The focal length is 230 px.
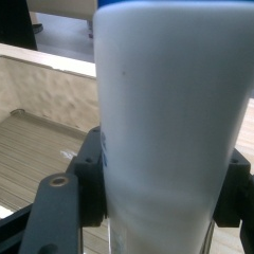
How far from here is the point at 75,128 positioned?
0.917 feet

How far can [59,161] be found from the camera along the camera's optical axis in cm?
24.1

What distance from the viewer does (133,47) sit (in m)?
0.044

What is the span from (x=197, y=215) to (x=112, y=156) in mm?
32

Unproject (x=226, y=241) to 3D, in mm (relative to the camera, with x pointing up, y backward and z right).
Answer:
(-90, -178, 78)

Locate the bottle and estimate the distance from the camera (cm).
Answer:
(181, 105), 4.8 cm

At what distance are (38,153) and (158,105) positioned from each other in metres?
0.229

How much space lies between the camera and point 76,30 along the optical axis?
7.718 feet

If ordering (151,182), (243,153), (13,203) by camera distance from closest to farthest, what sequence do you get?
(151,182)
(13,203)
(243,153)

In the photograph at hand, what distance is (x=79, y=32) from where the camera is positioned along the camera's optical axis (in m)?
2.300

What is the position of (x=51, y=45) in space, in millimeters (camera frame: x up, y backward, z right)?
(741, -2078, -682)

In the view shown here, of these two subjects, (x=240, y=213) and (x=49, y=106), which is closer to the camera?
(x=240, y=213)

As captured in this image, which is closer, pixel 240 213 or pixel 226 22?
pixel 226 22

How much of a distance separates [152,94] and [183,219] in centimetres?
4.1

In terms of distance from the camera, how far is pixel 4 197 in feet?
0.692

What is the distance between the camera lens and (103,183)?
76 mm

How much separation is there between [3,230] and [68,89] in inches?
7.98

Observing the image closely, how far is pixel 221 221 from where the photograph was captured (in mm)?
79
